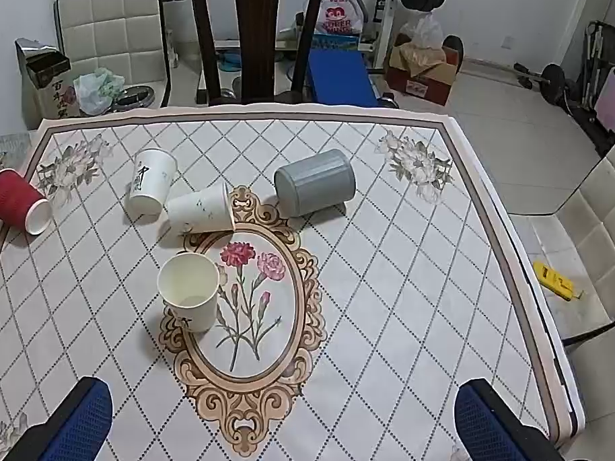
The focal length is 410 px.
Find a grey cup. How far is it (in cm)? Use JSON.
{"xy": [314, 182], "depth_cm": 59.5}
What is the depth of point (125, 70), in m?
1.375
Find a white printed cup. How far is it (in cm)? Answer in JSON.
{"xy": [152, 180], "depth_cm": 60.4}
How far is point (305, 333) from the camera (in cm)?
53.1
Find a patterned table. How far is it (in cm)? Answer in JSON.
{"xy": [420, 311], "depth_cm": 55.7}
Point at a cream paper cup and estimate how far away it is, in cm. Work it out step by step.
Position in the image: (188, 291)
Opposite edges: (187, 252), (187, 330)
Apparent span = 330 − 252 = 78 px
Real span ≈ 9.4 cm
Depth = focal length × real span / apparent span = 410 × 9.4 / 78 = 49.4 cm
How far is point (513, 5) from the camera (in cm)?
212.4
